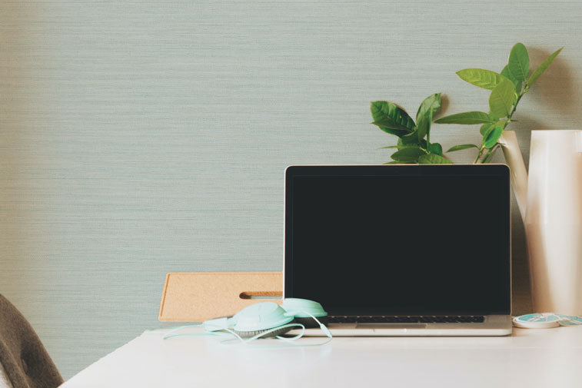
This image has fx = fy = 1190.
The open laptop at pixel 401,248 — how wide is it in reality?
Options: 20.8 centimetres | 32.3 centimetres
32.3 centimetres
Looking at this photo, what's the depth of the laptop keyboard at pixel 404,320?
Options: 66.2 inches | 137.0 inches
66.2 inches
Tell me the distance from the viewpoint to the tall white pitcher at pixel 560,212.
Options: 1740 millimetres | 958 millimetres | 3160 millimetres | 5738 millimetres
1740 millimetres
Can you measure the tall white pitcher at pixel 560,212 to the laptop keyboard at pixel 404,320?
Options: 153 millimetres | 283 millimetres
283 millimetres
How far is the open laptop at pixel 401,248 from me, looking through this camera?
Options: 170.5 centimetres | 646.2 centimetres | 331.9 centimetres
170.5 centimetres
